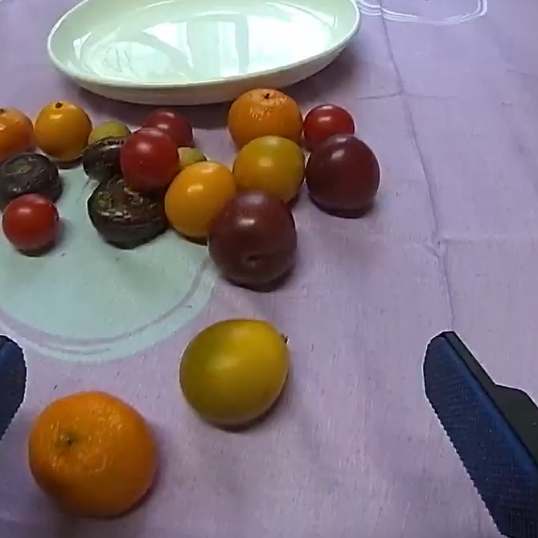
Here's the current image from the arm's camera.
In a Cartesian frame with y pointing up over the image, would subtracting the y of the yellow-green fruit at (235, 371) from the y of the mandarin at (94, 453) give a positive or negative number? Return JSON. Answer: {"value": "negative"}
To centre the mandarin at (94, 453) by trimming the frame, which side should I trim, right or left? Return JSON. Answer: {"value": "right"}
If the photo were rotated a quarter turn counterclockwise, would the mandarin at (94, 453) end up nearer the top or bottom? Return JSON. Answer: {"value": "bottom"}
